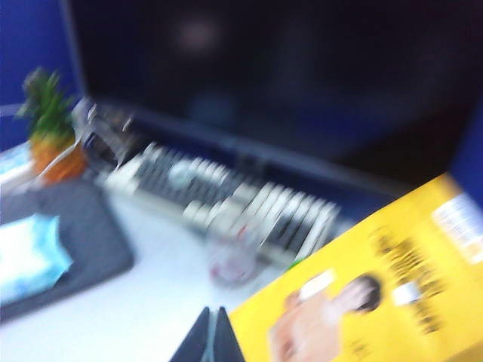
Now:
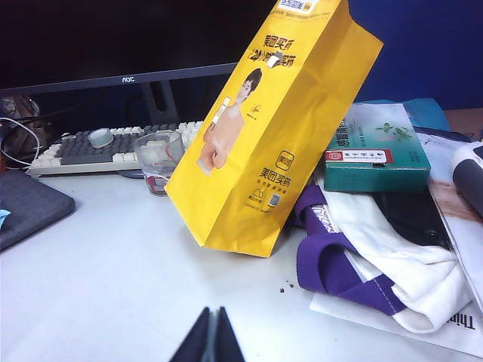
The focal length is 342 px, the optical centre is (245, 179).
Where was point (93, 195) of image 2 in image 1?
[154, 249]
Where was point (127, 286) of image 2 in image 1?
out of view
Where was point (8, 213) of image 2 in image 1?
[68, 263]
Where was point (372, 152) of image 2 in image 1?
out of view
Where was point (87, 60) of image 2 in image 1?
[188, 112]
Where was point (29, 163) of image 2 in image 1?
[105, 176]
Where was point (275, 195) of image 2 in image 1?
out of view
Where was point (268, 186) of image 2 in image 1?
out of view
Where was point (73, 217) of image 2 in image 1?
[127, 277]
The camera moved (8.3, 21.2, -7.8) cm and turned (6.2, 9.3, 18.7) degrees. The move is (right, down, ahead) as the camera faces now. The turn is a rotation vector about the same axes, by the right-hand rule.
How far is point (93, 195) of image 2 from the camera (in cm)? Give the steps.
In image 1: (154, 249)
Lens distortion: small
Without the rotation = (154, 249) rotated by (-6.2, -9.3, -18.7) degrees = (125, 331)
Disparity in y = 331 - 195 = 136 px
Pixels from centre = 331 - 179 = 152 px
Depth = (focal length × move down - pixels from centre × move ahead) / disparity = (342 × 21.2 - 152 × (-7.8)) / 136 = (7250.4 - (-1185.6)) / 136 = 8436 / 136 = 62.0 cm
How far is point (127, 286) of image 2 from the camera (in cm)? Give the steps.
In image 1: out of view, so can't triangulate
Depth by eye ≈ 40.1 cm
